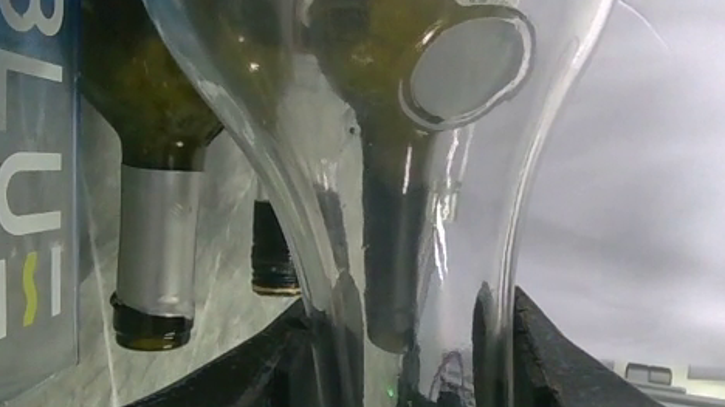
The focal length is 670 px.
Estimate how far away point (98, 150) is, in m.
0.271
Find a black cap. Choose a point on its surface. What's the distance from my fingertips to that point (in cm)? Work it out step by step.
Where the fingertips would meet: at (426, 289), depth ≈ 14.9 cm
Black cap: at (147, 333), depth ≈ 24.3 cm
Forward = object depth - fingertip depth = 24.3 - 14.9 = 9.4 cm
Right of the fingertips ≈ -10.5 cm
Down from the fingertips ≈ 2.8 cm
Total distance = sqrt(forward^2 + right^2 + down^2) = sqrt(9.4^2 + (-10.5)^2 + 2.8^2) = 14.4 cm
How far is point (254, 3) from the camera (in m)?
0.092
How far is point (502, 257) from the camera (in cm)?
10.9
